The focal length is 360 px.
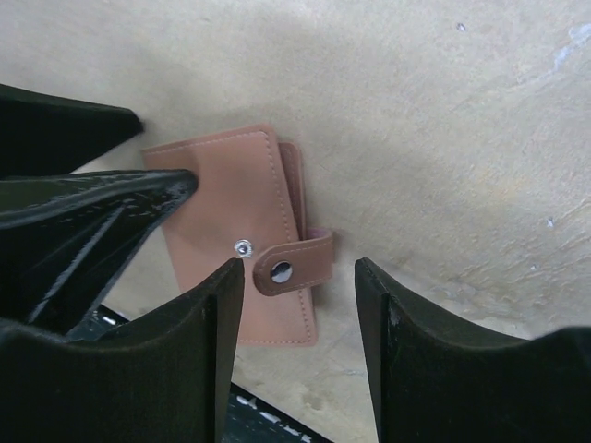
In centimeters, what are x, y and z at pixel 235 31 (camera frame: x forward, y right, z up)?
(14.9, -2.8, 8.1)

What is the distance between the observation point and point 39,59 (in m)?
0.186

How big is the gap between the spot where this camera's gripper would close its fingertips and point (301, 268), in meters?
0.003

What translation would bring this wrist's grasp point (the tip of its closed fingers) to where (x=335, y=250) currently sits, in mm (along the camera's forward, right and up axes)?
(23, 17, 4)

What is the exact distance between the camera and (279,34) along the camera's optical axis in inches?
5.65

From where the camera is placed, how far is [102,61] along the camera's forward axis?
6.86 inches

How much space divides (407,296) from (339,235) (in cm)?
7.1

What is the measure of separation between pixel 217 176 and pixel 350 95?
0.213 ft

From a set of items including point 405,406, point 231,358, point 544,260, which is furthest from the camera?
point 544,260

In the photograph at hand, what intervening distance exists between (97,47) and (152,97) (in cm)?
3.6

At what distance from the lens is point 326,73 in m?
0.144

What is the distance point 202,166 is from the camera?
15.7cm

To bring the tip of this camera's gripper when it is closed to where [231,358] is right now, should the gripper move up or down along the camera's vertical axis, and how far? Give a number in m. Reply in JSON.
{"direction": "down", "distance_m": 0.029}

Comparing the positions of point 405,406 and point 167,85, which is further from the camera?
point 167,85

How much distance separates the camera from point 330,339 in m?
0.194

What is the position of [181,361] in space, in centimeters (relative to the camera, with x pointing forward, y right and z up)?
(7.3, -2.4, -2.7)

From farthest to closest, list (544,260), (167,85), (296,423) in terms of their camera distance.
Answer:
1. (296,423)
2. (167,85)
3. (544,260)

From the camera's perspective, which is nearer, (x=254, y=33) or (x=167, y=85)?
(x=254, y=33)

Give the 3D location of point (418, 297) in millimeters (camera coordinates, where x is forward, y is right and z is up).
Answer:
(100, 32, -20)

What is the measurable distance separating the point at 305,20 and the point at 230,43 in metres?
0.034

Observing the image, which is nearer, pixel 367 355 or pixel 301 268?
pixel 367 355

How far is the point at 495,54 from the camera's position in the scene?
123 millimetres

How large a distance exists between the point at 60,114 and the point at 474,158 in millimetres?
165

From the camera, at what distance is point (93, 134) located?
161mm

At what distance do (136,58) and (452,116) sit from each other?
143 mm

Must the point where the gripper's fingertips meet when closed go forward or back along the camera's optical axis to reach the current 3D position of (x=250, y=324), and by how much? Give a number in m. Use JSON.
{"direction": "forward", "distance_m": 0.038}

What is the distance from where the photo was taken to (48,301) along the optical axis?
0.122 meters
